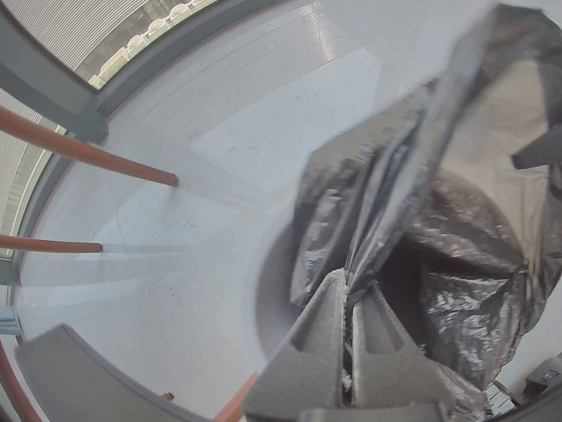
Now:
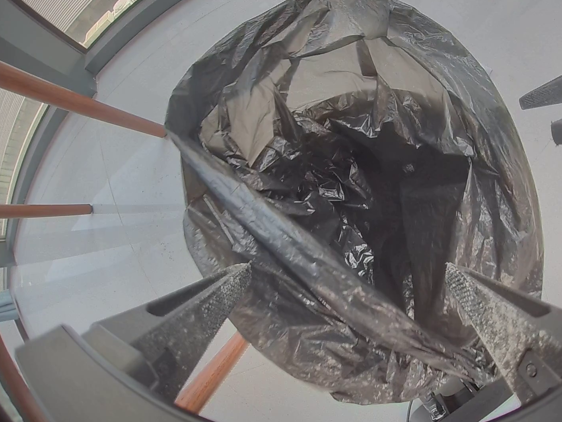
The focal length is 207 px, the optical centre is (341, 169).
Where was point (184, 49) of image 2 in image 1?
[195, 93]
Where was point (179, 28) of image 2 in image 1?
[191, 72]
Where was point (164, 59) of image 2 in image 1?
[176, 102]
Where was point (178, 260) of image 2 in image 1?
[185, 302]
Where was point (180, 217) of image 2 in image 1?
[188, 259]
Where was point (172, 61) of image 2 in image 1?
[184, 105]
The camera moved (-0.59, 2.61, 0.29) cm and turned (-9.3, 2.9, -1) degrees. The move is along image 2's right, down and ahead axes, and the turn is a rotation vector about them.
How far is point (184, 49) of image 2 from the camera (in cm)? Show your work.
In image 1: (195, 93)
Lens distortion: too large to triangulate
Depth by eye ≈ 39.4 cm
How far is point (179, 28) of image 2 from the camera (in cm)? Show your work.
In image 1: (191, 72)
Lens distortion: too large to triangulate
Depth by eye ≈ 40.0 cm
